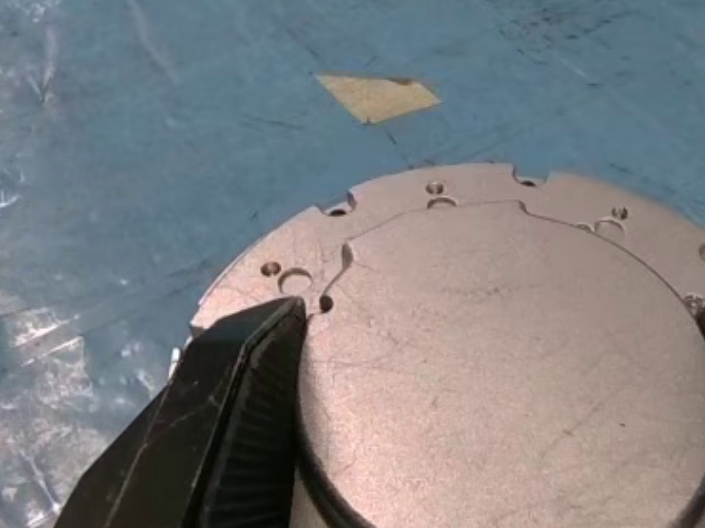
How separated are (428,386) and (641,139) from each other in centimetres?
13.3

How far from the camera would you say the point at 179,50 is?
0.743ft

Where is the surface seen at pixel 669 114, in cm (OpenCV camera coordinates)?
(8.9, -4.2, 20.3)

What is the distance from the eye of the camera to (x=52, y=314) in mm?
161

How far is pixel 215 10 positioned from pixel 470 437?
0.193m

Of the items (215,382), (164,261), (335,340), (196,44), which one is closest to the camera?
(215,382)

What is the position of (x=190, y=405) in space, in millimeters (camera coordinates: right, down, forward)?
(-16, 14, 78)

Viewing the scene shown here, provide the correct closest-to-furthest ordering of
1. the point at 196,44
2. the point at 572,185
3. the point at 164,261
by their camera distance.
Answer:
1. the point at 572,185
2. the point at 164,261
3. the point at 196,44

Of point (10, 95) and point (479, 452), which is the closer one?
point (479, 452)

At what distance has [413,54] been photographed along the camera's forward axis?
224mm

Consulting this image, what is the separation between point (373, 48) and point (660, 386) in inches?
6.35

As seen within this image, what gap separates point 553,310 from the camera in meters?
0.099

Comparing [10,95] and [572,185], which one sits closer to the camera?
[572,185]

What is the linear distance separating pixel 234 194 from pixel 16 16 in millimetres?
113

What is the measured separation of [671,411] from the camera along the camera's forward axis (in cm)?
8.8

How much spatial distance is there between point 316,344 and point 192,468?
34mm

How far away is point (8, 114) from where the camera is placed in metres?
0.206

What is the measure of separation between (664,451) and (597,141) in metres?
0.127

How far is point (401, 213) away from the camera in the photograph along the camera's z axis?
11.5 cm

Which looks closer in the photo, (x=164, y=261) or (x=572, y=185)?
(x=572, y=185)

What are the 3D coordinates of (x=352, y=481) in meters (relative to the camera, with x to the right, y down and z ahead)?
(0.000, 0.025, 0.087)

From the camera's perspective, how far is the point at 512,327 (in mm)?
98

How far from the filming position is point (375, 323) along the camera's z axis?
0.332 feet
